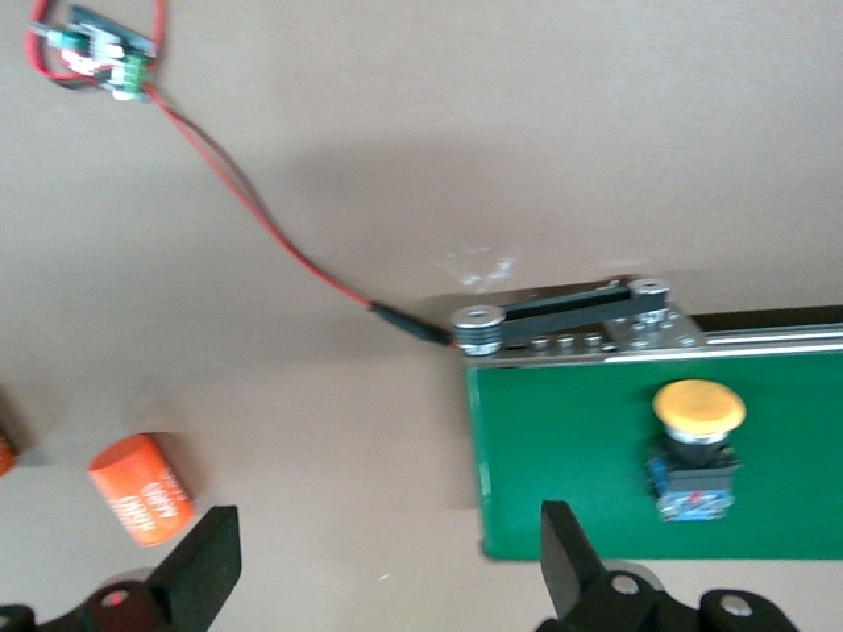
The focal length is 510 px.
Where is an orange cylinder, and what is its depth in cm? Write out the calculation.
Location: (133, 474)
Endpoints: (113, 445), (173, 535)
Size in pixels = √((173 - 113)² + (535 - 445)²) = 108 px
Real size ≈ 8.8 cm
Depth = focal length × real size / size in pixels = 510 × 8.8 / 108 = 41.6 cm
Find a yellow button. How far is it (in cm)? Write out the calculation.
Location: (698, 407)
Endpoints: (699, 379), (699, 435)
Size in pixels = 435 - 379 = 56 px
Real size ≈ 2.9 cm
Depth = focal length × real size / size in pixels = 510 × 2.9 / 56 = 26.4 cm
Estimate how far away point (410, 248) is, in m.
0.332
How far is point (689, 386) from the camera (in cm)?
27.0
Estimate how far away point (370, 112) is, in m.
0.301
